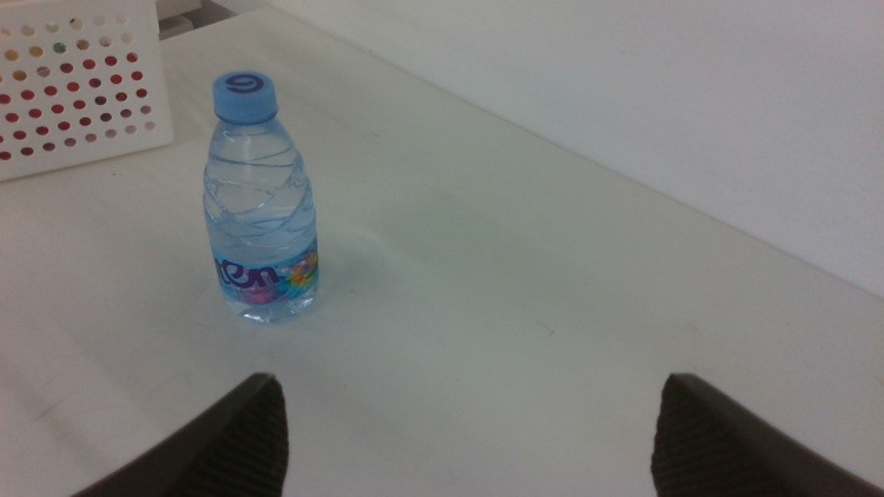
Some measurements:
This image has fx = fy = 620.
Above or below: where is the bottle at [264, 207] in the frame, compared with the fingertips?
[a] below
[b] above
[b]
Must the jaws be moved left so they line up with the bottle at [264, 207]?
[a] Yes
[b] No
[a]
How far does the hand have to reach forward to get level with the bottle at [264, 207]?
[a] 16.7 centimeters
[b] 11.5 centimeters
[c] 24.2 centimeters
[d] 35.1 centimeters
[c]
